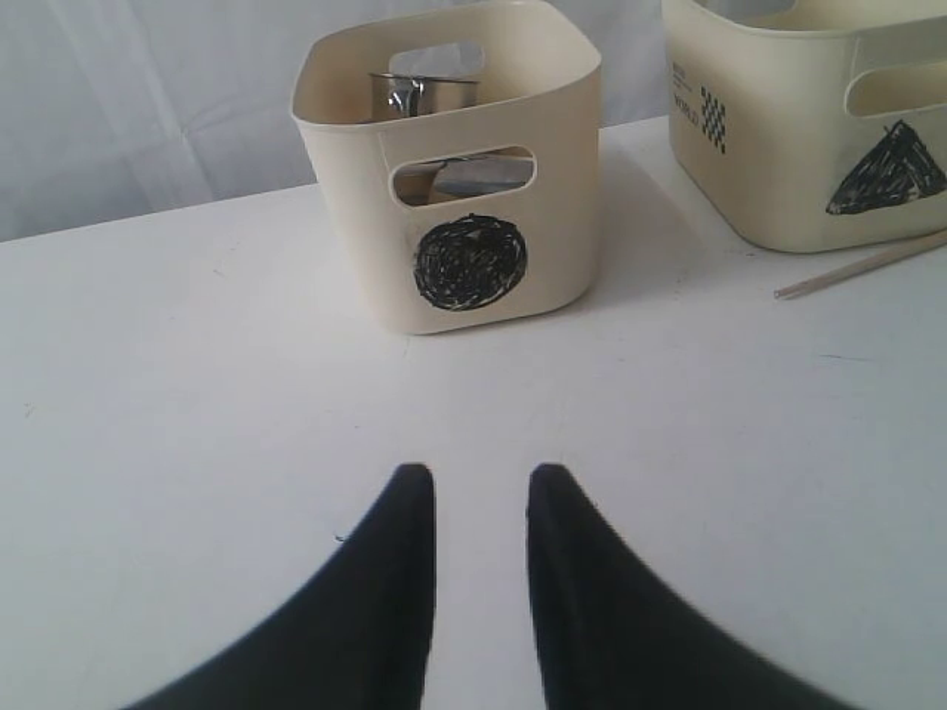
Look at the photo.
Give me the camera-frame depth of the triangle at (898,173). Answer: Approx. 44.5 cm.
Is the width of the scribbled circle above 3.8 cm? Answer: Yes.
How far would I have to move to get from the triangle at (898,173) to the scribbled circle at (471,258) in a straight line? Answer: Approx. 26.4 cm.
